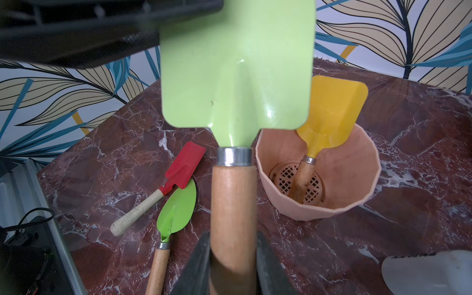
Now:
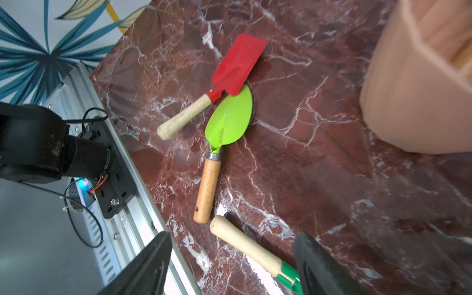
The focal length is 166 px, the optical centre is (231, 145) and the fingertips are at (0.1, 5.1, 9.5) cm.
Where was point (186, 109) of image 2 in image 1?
[140, 204]
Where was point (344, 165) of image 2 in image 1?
[264, 237]
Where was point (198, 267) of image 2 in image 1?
out of view
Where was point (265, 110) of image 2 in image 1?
[207, 198]
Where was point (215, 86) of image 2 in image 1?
[167, 181]
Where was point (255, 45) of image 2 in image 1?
[198, 150]
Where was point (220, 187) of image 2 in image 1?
[169, 276]
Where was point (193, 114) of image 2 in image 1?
[146, 208]
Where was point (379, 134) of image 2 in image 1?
[279, 211]
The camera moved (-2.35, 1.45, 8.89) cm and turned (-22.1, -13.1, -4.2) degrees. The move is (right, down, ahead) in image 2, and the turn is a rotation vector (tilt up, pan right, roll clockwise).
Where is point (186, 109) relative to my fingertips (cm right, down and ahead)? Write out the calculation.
Match in image 1: (140, 204)
Lens distortion: small, but non-square pixels can throw off triangulation
Depth by eye ≈ 24.8 cm
Right of the camera ≈ -6.7 cm
Down from the camera ≈ -5.0 cm
From the fingertips = (right, down, depth) - fingertips = (-6.7, -5.0, 24.8) - (0.1, 5.1, 9.5) = (-6.8, -10.1, 15.3) cm
Is that point where the fingertips would close? no
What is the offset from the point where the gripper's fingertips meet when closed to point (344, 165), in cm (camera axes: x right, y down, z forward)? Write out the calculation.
Match in image 1: (264, 237)
Lens distortion: small
With the camera's turn undone = (264, 237) rotated by (22.1, 13.1, 4.2) degrees = (295, 171)
Disparity in x = 295 - 344 = -49 px
Pixels from centre = 295 - 231 = 64 px
Depth = (focal length * move right - pixels from centre * move ahead) / disparity = (166 * (-2.35) - 64 * 8.89) / (-49) = (-390.1 - 568.96) / (-49) = -959.06 / (-49) = 19.6 cm
Right of the camera ≈ 13.4 cm
Down from the camera ≈ 2.2 cm
From the fingertips = (right, down, depth) - fingertips = (13.4, 2.2, 19.6) - (0.1, 5.1, 9.5) = (13.3, -2.9, 10.1) cm
Is that point where the fingertips would close? no
